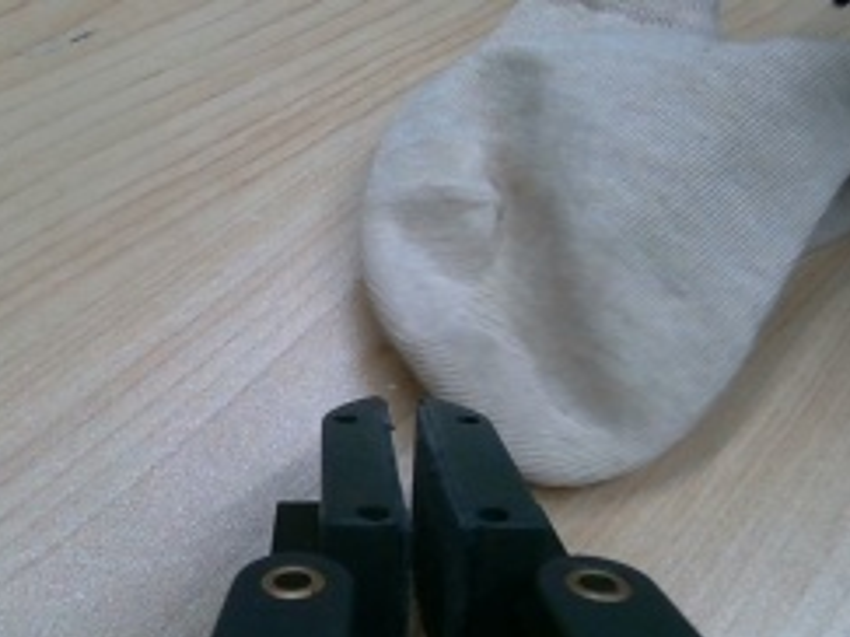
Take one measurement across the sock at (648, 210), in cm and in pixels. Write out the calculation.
Real size ≈ 6.6 cm
Edge pixels: (475, 50), (766, 318)
Size in the image = sqrt((766 - 475)^2 + (318 - 50)^2) = 396 px
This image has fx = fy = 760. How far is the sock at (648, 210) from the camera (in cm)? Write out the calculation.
Depth = focal length * real size / size in the image = 760 * 6.6 / 396 = 12.7 cm
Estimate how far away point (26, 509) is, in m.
0.115
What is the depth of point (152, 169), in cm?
15.3
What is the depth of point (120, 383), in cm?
12.7
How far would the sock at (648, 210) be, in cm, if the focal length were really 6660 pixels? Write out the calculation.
Depth = focal length * real size / size in the image = 6660 * 6.6 / 396 = 111.0 cm
